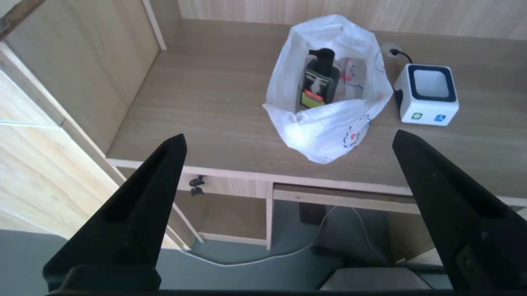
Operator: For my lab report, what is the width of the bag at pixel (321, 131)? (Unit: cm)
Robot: 22 cm.
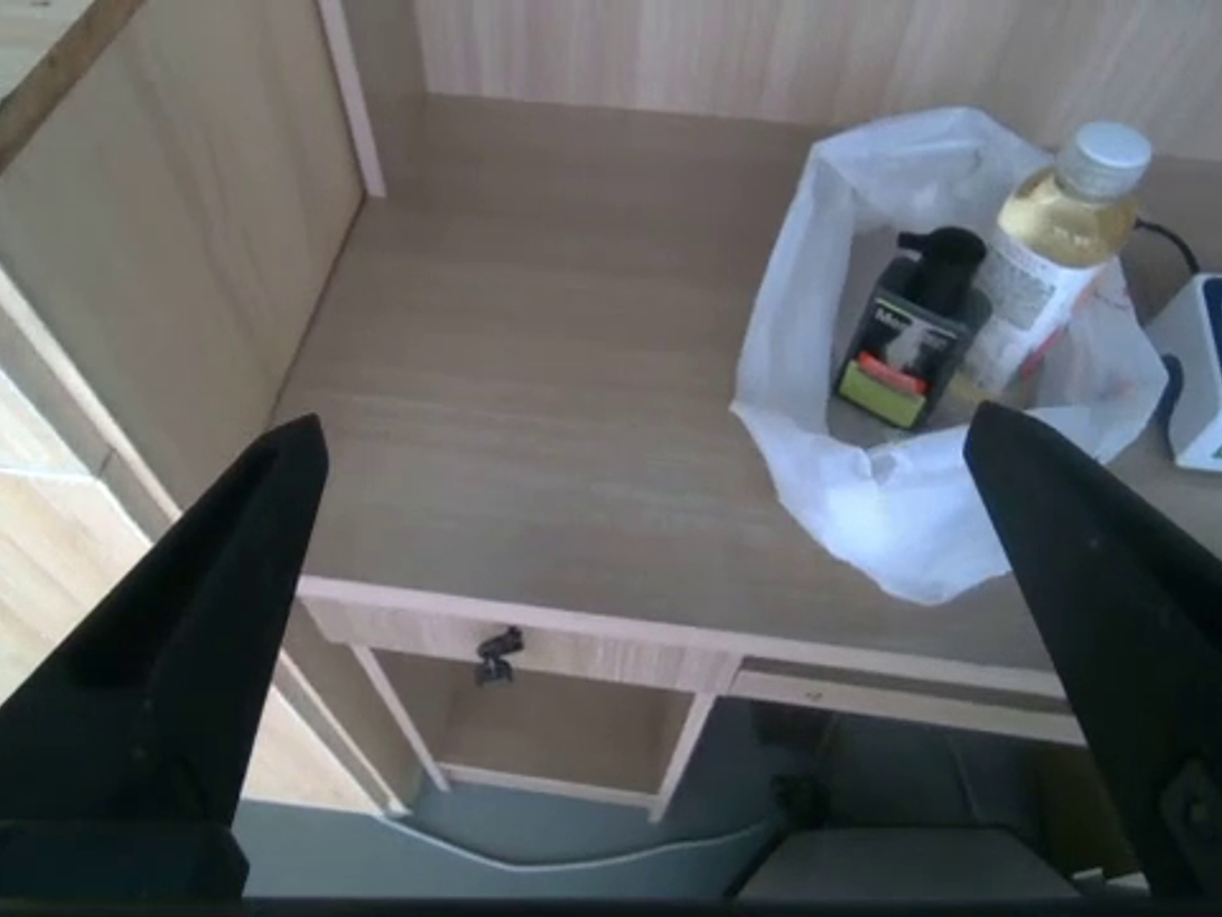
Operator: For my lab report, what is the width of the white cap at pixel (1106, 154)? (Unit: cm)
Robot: 4 cm.
